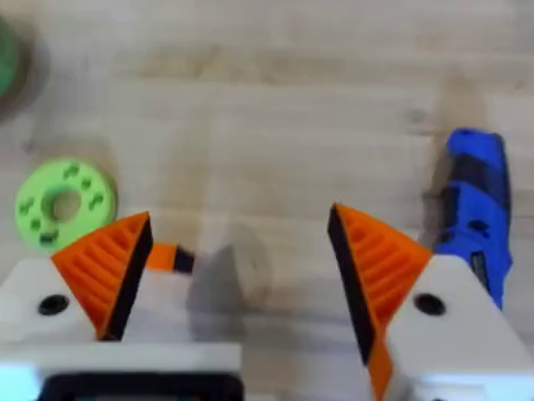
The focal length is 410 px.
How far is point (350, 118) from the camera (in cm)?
38.8
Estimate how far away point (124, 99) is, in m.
0.411
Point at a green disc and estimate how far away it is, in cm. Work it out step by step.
Location: (65, 178)
Edge pixels: (17, 225), (103, 178)
Span in pixels = sqrt((103 - 17)**2 + (225 - 178)**2) = 98 px
Real span ~ 8.7 cm
Distance from the camera = focal length * real span / span in pixels = 410 * 8.7 / 98 = 36.4 cm
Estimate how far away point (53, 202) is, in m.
0.379
